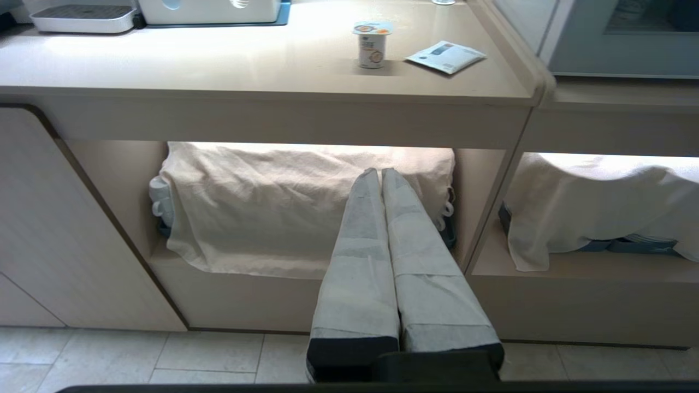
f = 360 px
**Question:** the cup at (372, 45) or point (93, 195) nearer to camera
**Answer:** the cup at (372, 45)

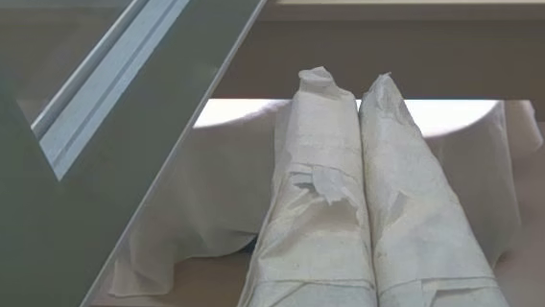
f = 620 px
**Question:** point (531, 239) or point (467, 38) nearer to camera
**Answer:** point (467, 38)

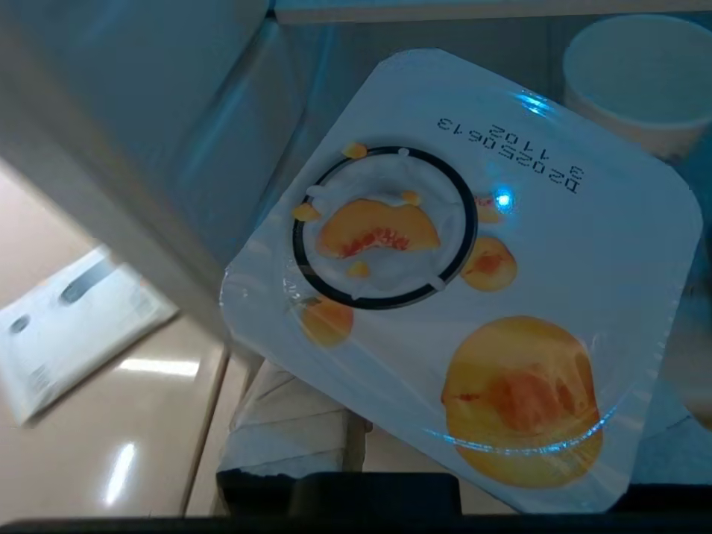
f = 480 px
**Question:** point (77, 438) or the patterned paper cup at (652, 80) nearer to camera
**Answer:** the patterned paper cup at (652, 80)

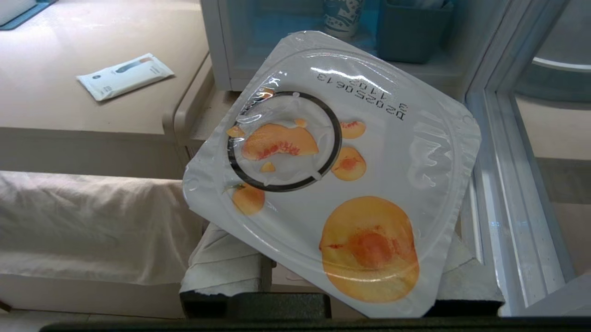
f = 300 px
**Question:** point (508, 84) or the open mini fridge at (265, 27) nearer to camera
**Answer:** point (508, 84)

